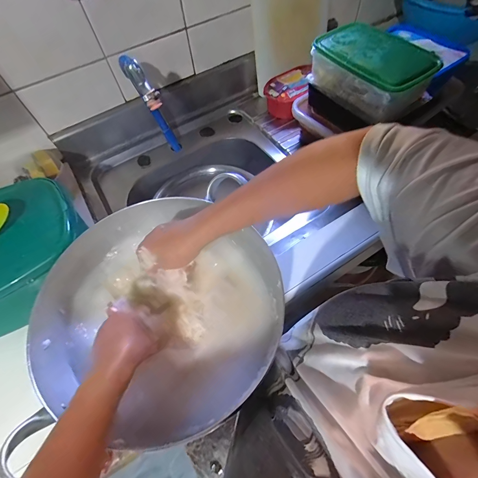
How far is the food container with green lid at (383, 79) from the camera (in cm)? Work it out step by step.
Edges: (320, 35), (417, 100)
Actual size ≈ 23.9 cm
Size in the image = √((417 - 320)² + (100 - 35)²) = 117 px
Focal length ≈ 270 px
Depth = focal length · actual size / size in the image = 270 · 23.9 / 117 = 55.2 cm
